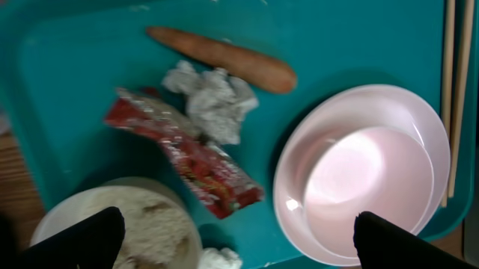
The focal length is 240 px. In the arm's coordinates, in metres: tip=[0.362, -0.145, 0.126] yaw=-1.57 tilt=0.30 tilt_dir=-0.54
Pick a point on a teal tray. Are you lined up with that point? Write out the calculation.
Teal tray: at (77, 48)
Going straight down, the gripper lands at: (220, 159)
Gap right in the picture ≈ -0.108 m
Gap up in the picture ≈ 0.081 m
Picture right, in the arm's axes = (cos(yaw), sin(yaw)) = (cos(-1.57), sin(-1.57)) = (0.001, -1.000)
Picture up, in the arm's axes = (-sin(yaw), cos(yaw)) = (1.000, 0.001)
Move = gap right · picture right + gap up · picture up = -0.108 · (0.001, -1.000) + 0.081 · (1.000, 0.001) = (0.081, 0.108) m
New position = tip + move = (0.362, -0.145) + (0.081, 0.108) = (0.443, -0.037) m
Length of the move = √(0.081² + 0.108²) = 0.135 m
Lined up (within 0.02 m)? 0.135 ≥ 0.02, so no
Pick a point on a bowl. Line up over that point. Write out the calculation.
Bowl: at (62, 217)
Going straight down, the gripper lands at: (220, 159)
Gap right in the picture ≈ -0.114 m
Gap up in the picture ≈ -0.042 m
Picture right, in the arm's axes = (cos(yaw), sin(yaw)) = (cos(-1.57), sin(-1.57)) = (0.001, -1.000)
Picture up, in the arm's axes = (-sin(yaw), cos(yaw)) = (1.000, 0.001)
Move = gap right · picture right + gap up · picture up = -0.114 · (0.001, -1.000) + (-0.042) · (1.000, 0.001) = (-0.042, 0.114) m
New position = tip + move = (0.362, -0.145) + (-0.042, 0.114) = (0.320, -0.031) m
Length of the move = √((-0.042)² + 0.114²) = 0.121 m
Lined up already (within 0.02 m)? 0.121 ≥ 0.02, so no
